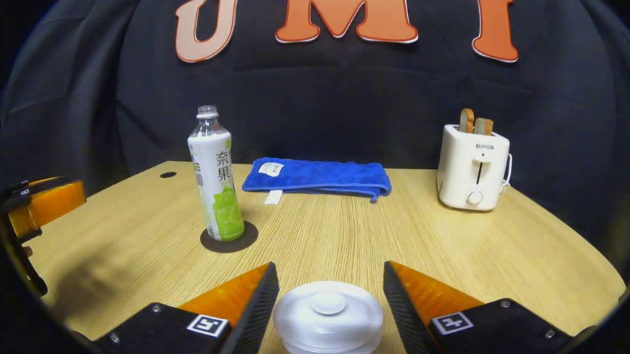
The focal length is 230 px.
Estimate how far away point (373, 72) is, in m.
0.552
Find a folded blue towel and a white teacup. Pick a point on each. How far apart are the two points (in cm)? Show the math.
Folded blue towel: pixel (317, 177), depth ≈ 55.4 cm
White teacup: pixel (329, 325), depth ≈ 12.0 cm
Difference in the image plane ≈ 9.4 cm
Depth difference = 55.4 - 12.0 = 43.4 cm
Straight-line distance = √(difference in the image plane² + depth difference²) = √(9.4² + 43.4²) = 44.4 cm
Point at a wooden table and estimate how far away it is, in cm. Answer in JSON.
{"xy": [332, 232], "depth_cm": 36.1}
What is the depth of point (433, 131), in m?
0.596
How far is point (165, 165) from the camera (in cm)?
69.9
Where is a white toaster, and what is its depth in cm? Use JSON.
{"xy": [473, 167], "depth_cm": 37.6}
